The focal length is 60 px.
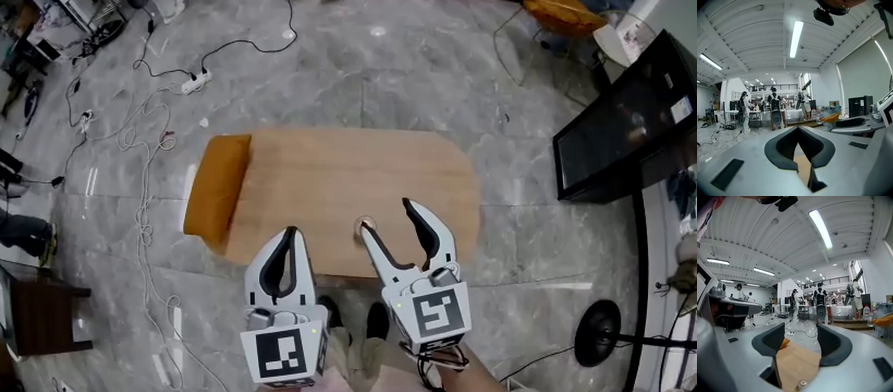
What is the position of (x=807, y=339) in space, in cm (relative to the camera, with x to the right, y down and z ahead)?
(25.8, 109.1, 114.1)

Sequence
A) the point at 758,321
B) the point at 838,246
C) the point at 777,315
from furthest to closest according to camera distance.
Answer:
the point at 777,315, the point at 758,321, the point at 838,246

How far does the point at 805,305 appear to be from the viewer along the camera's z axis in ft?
8.781

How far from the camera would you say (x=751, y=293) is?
3.076 metres

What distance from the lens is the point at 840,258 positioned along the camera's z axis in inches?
64.03

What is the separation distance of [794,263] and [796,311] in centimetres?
217.2

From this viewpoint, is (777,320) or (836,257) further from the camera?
(777,320)

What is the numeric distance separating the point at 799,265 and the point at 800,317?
8.471ft

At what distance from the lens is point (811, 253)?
69.56 inches

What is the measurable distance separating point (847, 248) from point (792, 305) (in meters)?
3.043

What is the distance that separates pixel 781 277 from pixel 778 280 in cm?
32.9

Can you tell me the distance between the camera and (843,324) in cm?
132.4

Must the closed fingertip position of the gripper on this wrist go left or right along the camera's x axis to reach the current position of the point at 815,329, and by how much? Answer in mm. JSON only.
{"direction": "right", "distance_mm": 604}

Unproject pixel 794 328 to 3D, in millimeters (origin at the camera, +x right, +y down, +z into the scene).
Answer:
(-41, 1164, 1782)

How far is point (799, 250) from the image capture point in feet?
5.475

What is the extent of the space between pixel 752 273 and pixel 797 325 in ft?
12.044

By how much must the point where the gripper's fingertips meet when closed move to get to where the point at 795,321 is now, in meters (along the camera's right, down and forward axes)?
(-0.017, 1.165, 2.297)

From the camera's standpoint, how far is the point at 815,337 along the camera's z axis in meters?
1.195

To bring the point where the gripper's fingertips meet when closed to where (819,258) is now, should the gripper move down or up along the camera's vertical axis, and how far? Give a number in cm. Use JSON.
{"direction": "up", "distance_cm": 150.8}

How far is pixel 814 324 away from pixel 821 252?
267.9 cm

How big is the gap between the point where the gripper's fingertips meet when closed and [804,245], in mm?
2069

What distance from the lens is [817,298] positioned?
1704 millimetres

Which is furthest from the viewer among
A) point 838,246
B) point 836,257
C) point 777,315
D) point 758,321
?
point 777,315

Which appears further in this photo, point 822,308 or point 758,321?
point 758,321

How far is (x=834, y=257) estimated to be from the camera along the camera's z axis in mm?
1760

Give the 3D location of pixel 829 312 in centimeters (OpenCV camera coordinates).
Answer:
(121.3, 65.3, 177.3)

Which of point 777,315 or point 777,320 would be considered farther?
point 777,315
